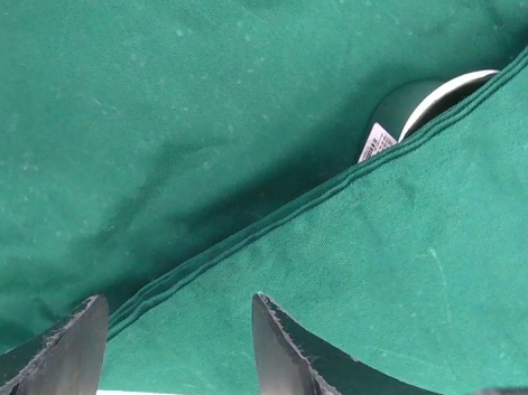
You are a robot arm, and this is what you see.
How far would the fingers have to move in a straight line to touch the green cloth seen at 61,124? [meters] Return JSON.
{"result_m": 0.100}
